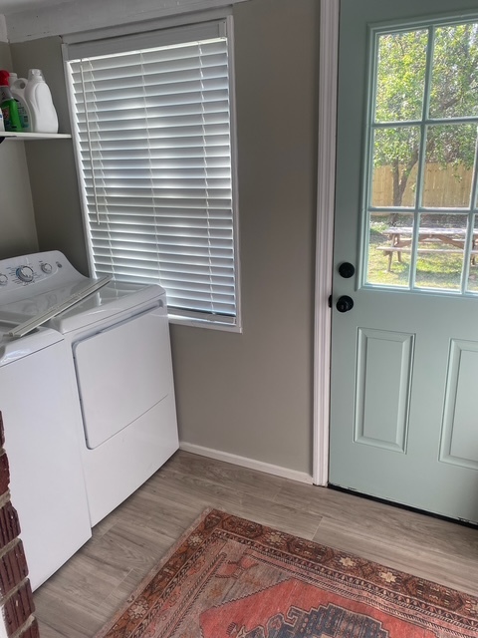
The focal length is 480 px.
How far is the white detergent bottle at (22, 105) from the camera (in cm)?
226.9
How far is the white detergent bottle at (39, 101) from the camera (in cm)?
227.7
